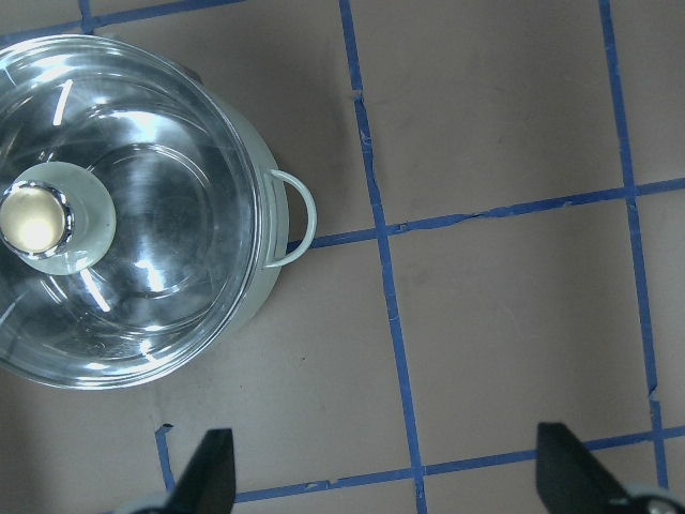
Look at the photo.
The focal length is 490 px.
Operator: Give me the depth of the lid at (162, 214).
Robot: 38.0 cm
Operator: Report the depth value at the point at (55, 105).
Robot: 36.7 cm
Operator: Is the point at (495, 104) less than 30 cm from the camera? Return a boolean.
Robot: false
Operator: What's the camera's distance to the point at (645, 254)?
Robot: 46.7 cm
